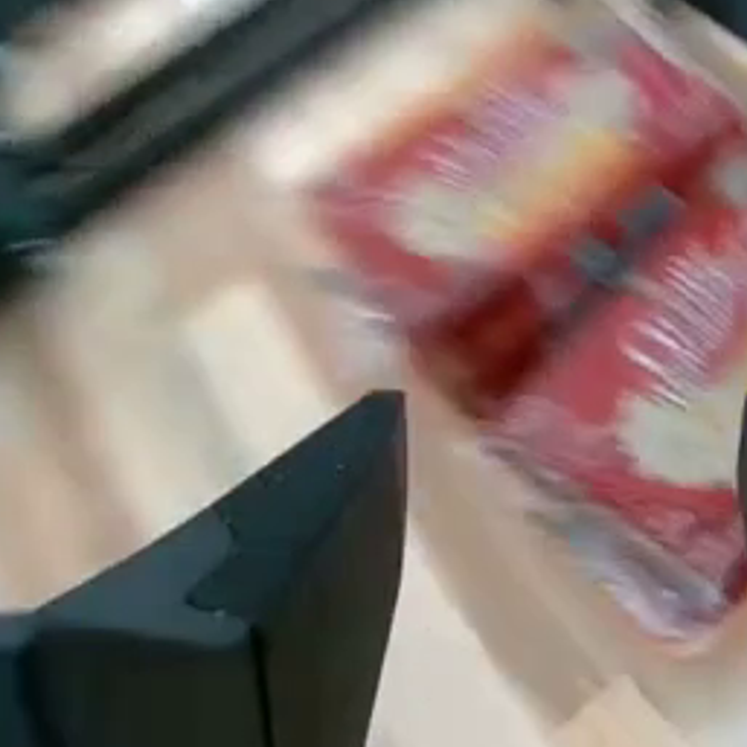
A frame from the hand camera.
**Question:** Determine whether the red popcorn bag at (481, 219) is wider than 10 cm. Return a boolean.
**Answer:** true

**Question:** Give me the range from the camera to the red popcorn bag at (481, 219). Give it in cm. Answer in a sentence.
**Answer:** From the lens, the red popcorn bag at (481, 219) is about 39.4 cm away.

